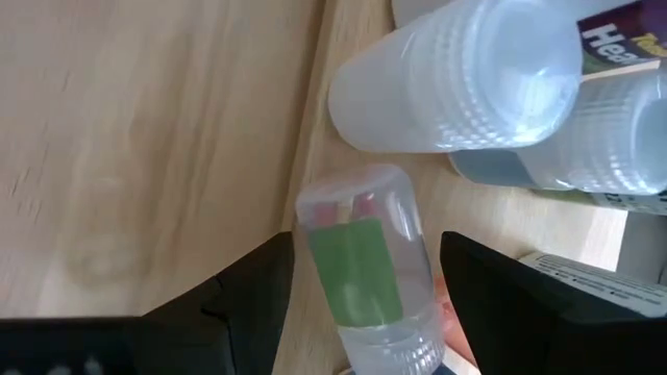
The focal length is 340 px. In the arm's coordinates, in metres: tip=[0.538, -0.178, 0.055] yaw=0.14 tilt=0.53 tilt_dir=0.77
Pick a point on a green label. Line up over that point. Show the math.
Green label: pixel (360, 261)
Spot straight below the gripper: (373, 244)
Error right in the picture ≈ -0.011 m
Error up in the picture ≈ -0.001 m
Picture right, in the arm's axes = (cos(yaw), sin(yaw)) = (cos(0.14), sin(0.14)) = (0.990, 0.140)
Picture up, in the arm's axes = (-sin(yaw), cos(yaw)) = (-0.140, 0.990)
Move = error right × picture right + error up × picture up = -0.011 × (0.990, 0.140) + (-0.001) × (-0.140, 0.990) = (-0.011, -0.003) m
Goal = tip + move = (0.538, -0.178) + (-0.011, -0.003) = (0.527, -0.181) m
Distance to move = √((-0.011)² + (-0.003)²) = 0.011 m
Lined up before moving (within 0.02 m)? 0.011 < 0.02, so yes
